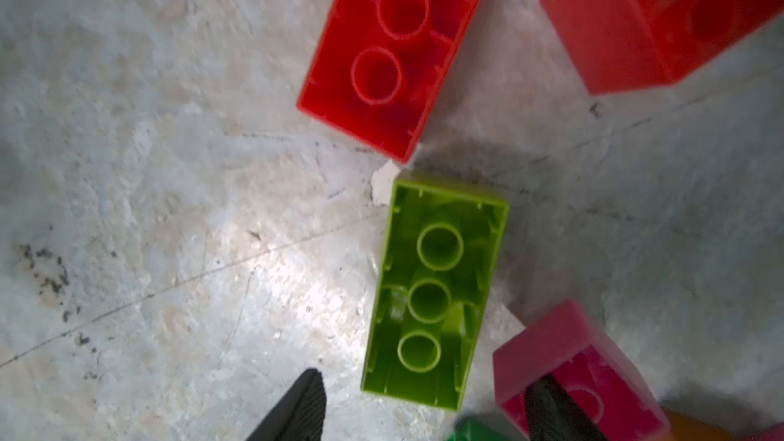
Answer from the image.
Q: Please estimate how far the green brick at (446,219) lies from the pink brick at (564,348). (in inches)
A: 1.8 in.
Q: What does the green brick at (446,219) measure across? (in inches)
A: 1.2 in.
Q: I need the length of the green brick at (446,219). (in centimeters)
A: 6.4 cm.
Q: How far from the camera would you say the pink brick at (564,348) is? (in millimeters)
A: 91 mm.
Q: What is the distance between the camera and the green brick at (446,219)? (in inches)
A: 3.7 in.
